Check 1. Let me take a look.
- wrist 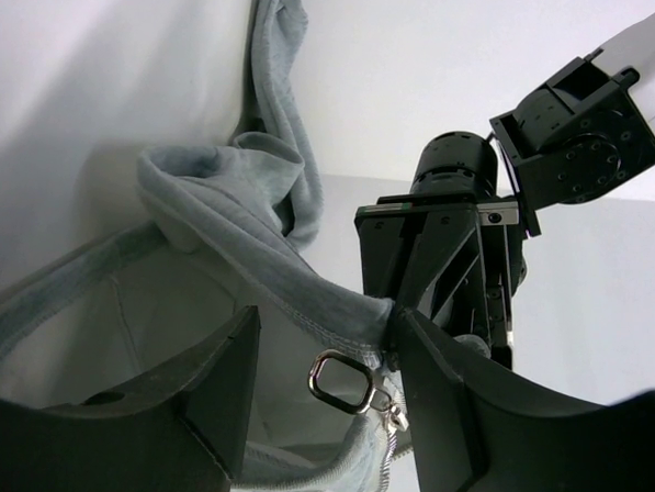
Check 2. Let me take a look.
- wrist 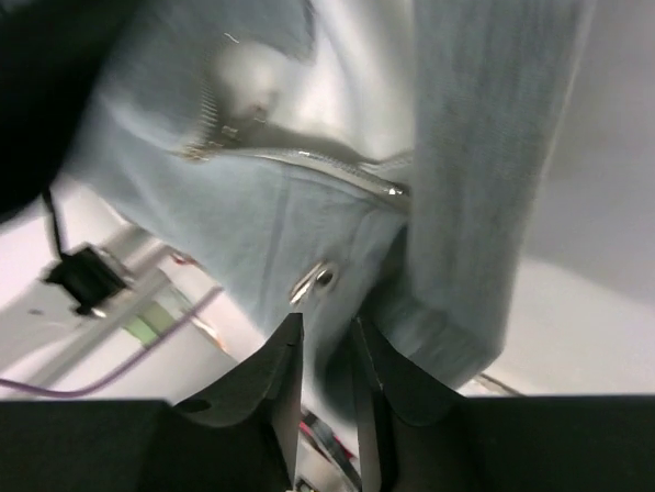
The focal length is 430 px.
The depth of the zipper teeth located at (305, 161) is 19.2 cm.
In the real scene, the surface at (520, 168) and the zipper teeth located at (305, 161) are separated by 9.8 cm, point to point.
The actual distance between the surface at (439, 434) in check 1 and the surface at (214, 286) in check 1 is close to 30.5 cm.
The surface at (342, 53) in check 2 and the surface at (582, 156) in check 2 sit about 8.8 cm from each other.
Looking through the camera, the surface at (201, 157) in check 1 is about 27.9 cm away.
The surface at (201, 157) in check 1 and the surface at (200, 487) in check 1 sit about 22.7 cm from each other.
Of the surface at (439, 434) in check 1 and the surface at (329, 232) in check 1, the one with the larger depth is the surface at (329, 232) in check 1.
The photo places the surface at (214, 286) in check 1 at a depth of 37.5 cm.
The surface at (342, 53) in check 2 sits 15.8 cm from the camera.
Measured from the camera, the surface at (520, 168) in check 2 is 12.0 cm away.
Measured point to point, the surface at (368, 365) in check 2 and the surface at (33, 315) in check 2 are 48.3 cm apart.
